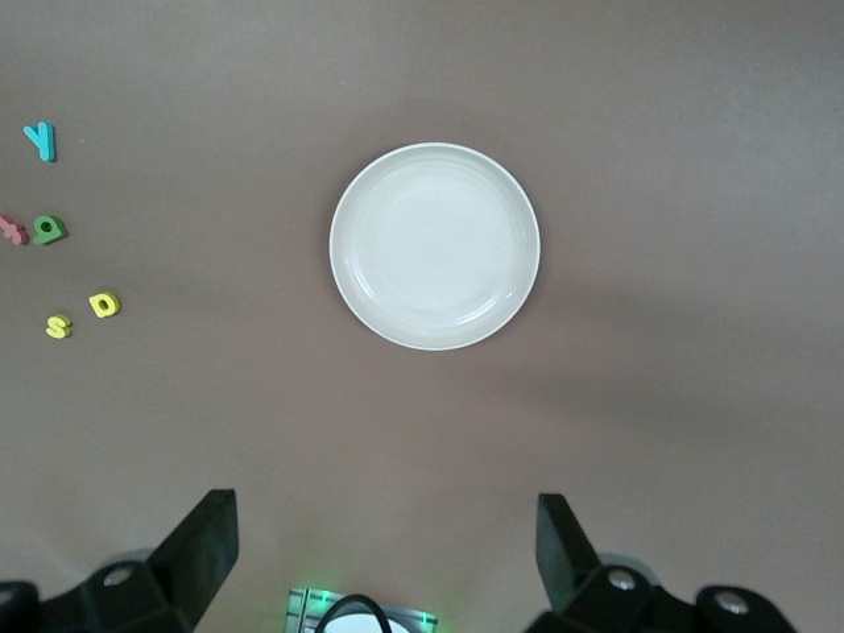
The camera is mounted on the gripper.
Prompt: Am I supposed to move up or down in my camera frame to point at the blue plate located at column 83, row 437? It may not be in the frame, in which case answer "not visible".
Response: not visible

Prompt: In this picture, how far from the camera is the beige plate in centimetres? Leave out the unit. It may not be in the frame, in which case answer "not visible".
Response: 50.1

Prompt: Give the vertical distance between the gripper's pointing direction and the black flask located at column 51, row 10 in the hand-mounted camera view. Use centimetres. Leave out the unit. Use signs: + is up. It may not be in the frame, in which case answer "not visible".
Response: not visible

